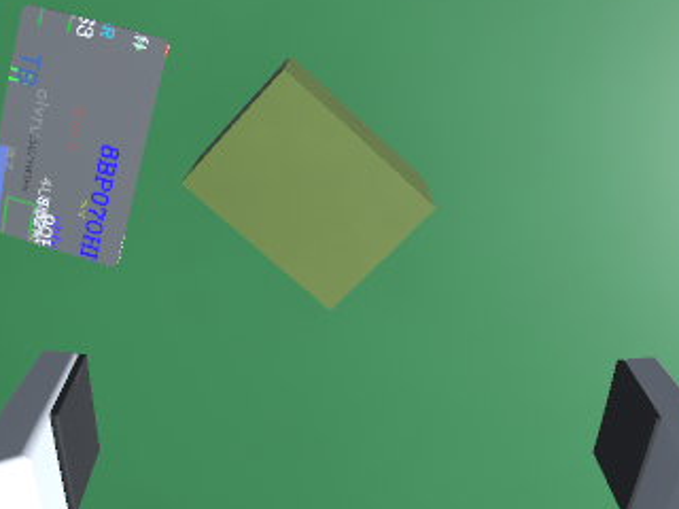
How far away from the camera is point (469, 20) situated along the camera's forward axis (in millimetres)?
240

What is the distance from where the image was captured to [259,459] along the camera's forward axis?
0.303 meters

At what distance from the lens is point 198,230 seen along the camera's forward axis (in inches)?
10.50

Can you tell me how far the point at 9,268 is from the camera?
10.72 inches

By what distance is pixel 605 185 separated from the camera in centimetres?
26.1

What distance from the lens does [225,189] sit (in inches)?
8.97

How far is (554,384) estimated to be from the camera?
29.1 cm

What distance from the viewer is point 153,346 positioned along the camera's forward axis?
0.284 m
